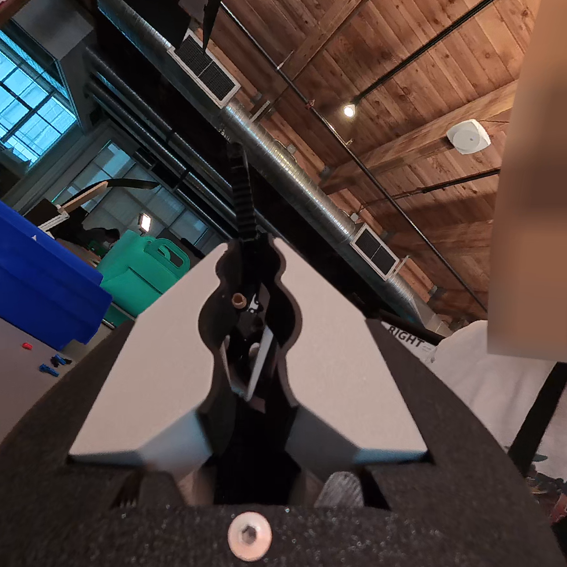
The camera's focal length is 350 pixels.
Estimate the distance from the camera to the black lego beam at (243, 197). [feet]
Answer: 0.4 ft
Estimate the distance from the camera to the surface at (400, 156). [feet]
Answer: 11.0 ft
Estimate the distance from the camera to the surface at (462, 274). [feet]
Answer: 15.3 ft
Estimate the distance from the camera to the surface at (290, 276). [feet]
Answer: 0.4 ft
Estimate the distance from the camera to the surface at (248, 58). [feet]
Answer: 13.1 ft
